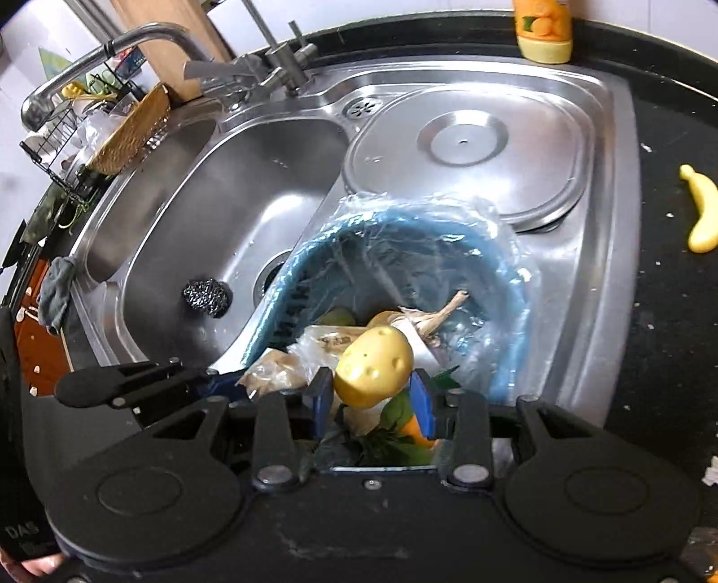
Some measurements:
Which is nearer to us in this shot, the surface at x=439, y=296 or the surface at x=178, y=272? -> The surface at x=439, y=296
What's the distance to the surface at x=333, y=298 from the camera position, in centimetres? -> Roughly 27.0 centimeters
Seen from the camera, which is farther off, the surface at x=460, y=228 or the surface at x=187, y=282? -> The surface at x=187, y=282
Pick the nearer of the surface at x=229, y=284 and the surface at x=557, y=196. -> The surface at x=557, y=196
